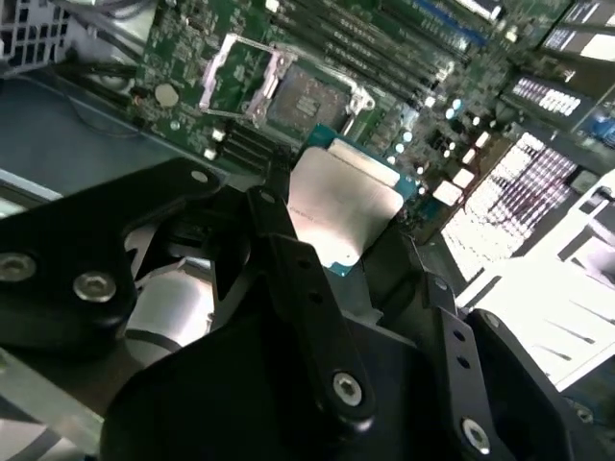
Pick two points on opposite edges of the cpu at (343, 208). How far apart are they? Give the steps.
Physical size ~ 4.2 cm
Endpoints: (290, 177), (382, 231)
Size in pixels = sqrt((382 - 290)**2 + (231 - 177)**2) = 107 px
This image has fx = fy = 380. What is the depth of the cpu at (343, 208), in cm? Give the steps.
Depth = focal length * physical size / size in pixels = 380 * 4.2 / 107 = 14.9 cm
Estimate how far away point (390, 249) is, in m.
0.14
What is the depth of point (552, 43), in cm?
31.2
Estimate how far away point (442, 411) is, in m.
0.07
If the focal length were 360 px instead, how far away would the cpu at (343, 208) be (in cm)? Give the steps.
Depth = focal length * physical size / size in pixels = 360 * 4.2 / 107 = 14.1 cm
